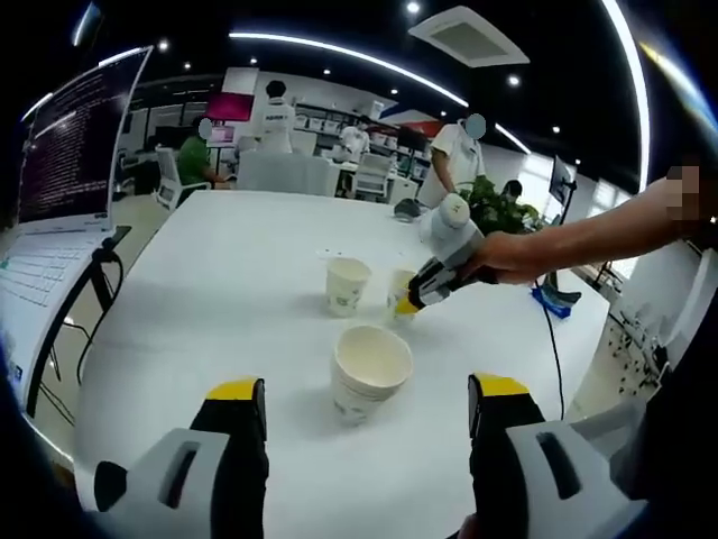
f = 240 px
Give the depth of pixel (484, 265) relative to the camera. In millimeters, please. Maybe 298 millimeters.
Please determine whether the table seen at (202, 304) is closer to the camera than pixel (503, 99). Yes
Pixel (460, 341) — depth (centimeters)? 42.0 centimeters or so.
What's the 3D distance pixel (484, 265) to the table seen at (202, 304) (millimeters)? My estimate is 451 millimeters.
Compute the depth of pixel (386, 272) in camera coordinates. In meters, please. Looks like 0.596 meters.
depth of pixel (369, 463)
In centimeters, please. Estimated at 20.1 centimeters.
